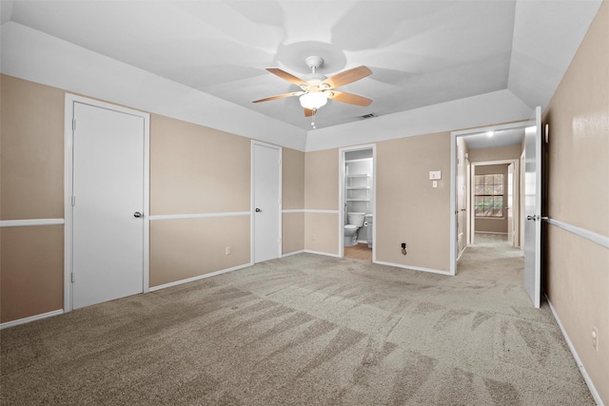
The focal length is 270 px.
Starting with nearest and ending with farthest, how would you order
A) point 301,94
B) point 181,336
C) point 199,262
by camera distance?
point 181,336 < point 301,94 < point 199,262

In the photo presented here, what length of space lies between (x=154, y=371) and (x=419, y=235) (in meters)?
3.90

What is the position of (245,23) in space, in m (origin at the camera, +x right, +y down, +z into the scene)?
(-0.49, -1.49, 2.20)

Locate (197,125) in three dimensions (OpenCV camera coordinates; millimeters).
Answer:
(-1533, -1117, 3816)

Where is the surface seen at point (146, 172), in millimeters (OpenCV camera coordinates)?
(-1946, -374, 3273)

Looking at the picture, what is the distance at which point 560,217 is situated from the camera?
2398mm

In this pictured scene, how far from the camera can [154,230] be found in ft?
11.1

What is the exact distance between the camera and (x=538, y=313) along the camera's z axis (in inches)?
105

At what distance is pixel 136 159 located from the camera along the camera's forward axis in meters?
3.19

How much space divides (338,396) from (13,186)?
3.19 metres

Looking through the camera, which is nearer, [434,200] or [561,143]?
[561,143]

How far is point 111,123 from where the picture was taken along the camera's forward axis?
9.82ft

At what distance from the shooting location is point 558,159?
8.16ft

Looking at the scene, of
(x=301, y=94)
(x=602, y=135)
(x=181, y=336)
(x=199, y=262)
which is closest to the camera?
(x=602, y=135)

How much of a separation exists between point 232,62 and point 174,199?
6.26 feet

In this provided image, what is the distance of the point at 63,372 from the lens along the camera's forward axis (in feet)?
5.84

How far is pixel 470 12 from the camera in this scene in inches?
81.1

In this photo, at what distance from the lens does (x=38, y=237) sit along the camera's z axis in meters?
2.54

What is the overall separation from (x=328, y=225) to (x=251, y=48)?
12.0 ft

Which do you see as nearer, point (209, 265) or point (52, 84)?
point (52, 84)

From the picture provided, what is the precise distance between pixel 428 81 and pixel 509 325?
2746 millimetres

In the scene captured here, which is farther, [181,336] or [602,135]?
[181,336]

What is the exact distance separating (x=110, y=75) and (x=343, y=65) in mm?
2467
